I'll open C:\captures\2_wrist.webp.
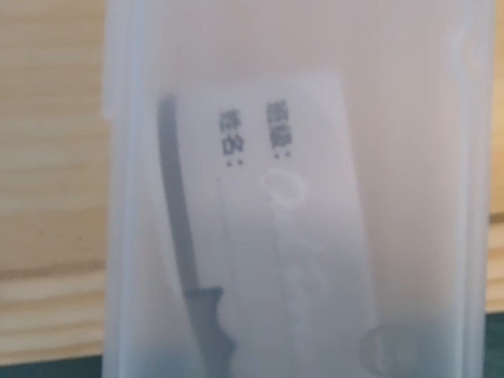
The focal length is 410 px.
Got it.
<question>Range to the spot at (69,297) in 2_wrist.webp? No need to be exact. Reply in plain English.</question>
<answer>11 cm from the camera.</answer>
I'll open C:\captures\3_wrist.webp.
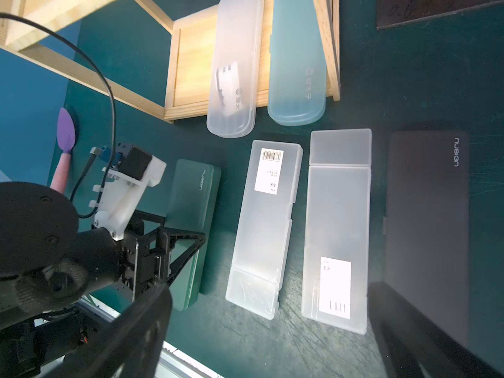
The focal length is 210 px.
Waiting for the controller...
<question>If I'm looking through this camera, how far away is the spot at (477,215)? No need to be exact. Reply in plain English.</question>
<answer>The camera is 21 cm from the spot at (477,215).</answer>
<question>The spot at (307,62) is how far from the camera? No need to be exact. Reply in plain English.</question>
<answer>Its depth is about 26 cm.</answer>
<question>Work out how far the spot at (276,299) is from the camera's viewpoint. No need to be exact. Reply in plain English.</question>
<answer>28 cm from the camera.</answer>
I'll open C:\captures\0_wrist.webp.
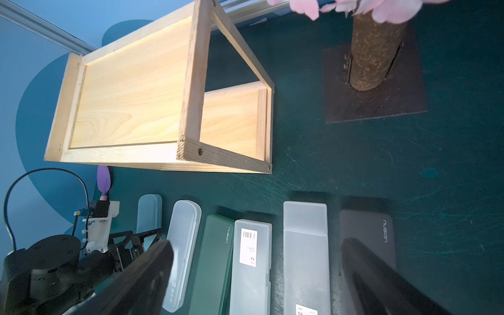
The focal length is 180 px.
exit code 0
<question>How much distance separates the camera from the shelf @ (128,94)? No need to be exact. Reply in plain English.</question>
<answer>25 cm from the camera.</answer>
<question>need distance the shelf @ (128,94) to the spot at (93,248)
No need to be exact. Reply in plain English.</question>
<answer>Somewhere around 28 cm.</answer>
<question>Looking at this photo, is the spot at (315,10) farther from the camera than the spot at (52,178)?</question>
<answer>Nope.</answer>
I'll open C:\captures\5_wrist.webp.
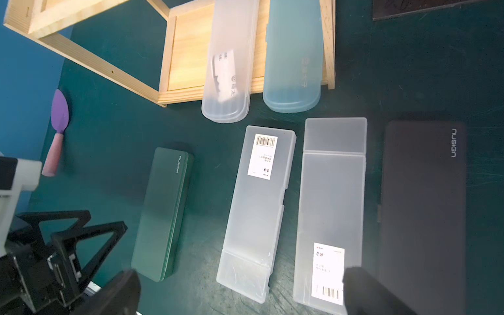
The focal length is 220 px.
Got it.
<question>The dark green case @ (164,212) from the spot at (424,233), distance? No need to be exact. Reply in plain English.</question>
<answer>About 35 cm apart.</answer>
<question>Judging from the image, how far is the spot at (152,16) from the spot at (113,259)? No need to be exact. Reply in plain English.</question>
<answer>Around 49 cm, point to point.</answer>
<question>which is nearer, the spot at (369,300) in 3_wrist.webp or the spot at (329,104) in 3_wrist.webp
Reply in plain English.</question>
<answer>It looks like the spot at (369,300) in 3_wrist.webp is nearer.</answer>
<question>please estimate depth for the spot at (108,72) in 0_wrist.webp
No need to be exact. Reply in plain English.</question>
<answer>Close to 28 cm.</answer>
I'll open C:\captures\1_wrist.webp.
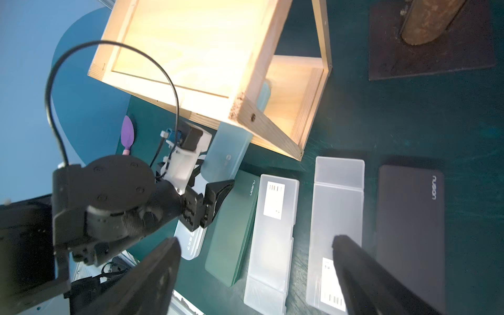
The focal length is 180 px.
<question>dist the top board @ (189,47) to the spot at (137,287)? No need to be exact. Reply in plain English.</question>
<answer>Close to 21 cm.</answer>
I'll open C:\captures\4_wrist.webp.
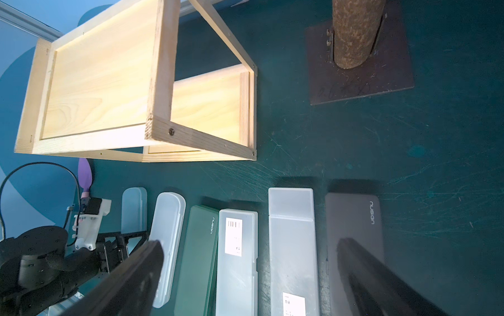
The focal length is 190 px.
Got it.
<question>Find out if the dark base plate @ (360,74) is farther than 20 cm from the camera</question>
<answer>Yep.</answer>
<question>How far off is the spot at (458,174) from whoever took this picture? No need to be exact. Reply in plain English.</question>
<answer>25 cm.</answer>
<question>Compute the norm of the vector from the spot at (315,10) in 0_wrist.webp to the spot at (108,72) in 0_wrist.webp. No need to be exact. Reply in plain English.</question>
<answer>Looks like 32 cm.</answer>
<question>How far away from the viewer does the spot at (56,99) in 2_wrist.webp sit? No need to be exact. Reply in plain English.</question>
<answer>11 cm or so.</answer>
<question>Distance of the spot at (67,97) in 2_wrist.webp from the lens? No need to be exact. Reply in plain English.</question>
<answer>It's roughly 11 cm from the lens.</answer>
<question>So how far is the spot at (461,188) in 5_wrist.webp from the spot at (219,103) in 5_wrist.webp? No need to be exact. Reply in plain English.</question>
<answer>Around 30 cm, point to point.</answer>
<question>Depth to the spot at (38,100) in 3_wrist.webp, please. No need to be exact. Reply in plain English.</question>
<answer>That's 56 cm.</answer>
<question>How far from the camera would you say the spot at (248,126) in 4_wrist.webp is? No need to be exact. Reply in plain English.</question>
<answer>It's about 35 cm away.</answer>
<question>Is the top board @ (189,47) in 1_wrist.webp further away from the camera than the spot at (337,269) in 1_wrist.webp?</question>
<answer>Yep.</answer>
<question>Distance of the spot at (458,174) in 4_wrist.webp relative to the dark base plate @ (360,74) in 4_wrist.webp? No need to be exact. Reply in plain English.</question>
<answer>18 cm or so.</answer>
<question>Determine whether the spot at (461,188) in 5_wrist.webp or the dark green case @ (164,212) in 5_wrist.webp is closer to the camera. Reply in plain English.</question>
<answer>The spot at (461,188) in 5_wrist.webp is the nearer one.</answer>
